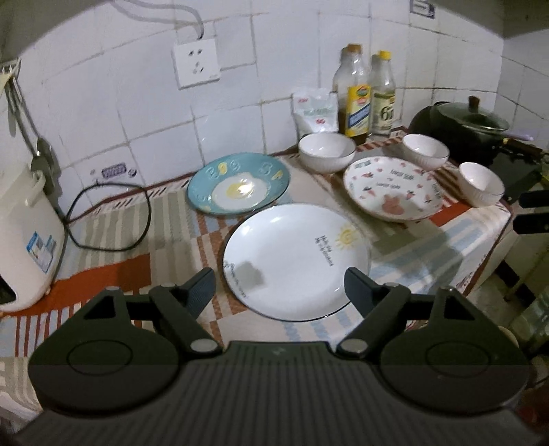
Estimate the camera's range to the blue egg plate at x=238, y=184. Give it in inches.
20.6 inches.
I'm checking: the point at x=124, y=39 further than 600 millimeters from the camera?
Nope.
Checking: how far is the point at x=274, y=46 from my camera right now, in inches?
18.2 inches.
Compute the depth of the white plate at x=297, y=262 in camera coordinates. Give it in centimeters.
36.5 centimeters.
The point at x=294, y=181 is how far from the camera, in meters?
0.524 meters.
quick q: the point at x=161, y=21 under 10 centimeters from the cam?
Nope.
